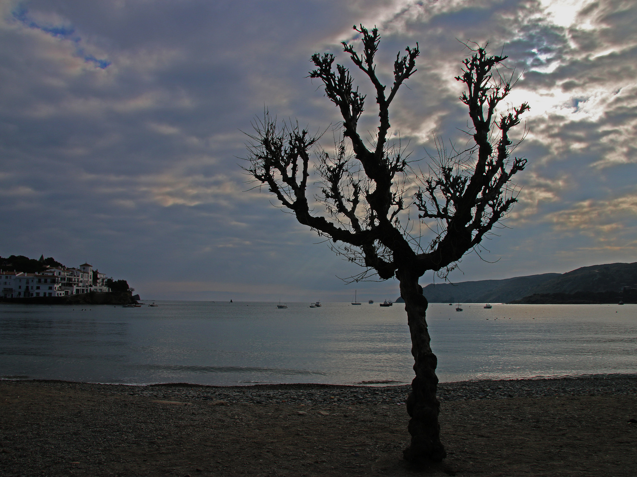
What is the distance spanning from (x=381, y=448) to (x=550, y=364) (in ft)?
88.6

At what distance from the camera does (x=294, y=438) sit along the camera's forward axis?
8.80 metres

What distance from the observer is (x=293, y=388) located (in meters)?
18.4

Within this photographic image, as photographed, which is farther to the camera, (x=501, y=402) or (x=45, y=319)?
(x=45, y=319)

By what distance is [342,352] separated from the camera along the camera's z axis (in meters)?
36.1

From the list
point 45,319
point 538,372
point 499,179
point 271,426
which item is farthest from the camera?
point 45,319

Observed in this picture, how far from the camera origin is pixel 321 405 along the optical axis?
13.5 m

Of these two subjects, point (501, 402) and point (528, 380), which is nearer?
point (501, 402)

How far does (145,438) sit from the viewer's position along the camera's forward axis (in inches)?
351

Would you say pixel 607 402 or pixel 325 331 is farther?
pixel 325 331

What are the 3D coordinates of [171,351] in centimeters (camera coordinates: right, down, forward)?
(-1338, 1028, 3641)

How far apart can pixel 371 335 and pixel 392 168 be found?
50659 millimetres

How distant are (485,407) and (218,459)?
877 centimetres

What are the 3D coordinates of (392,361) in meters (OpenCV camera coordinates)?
(5.59, 9.31, 29.91)

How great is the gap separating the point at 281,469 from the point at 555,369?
26.1m

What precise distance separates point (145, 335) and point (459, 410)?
162ft

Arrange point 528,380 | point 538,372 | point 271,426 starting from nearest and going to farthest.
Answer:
point 271,426 → point 528,380 → point 538,372

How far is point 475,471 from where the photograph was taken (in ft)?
21.1

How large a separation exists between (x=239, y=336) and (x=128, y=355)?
19972 mm

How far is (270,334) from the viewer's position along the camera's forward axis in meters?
56.5

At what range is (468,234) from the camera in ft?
23.6

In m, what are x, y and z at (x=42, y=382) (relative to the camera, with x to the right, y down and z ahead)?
(-13.21, 6.90, 19.30)

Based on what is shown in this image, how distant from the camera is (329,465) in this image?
22.7 ft
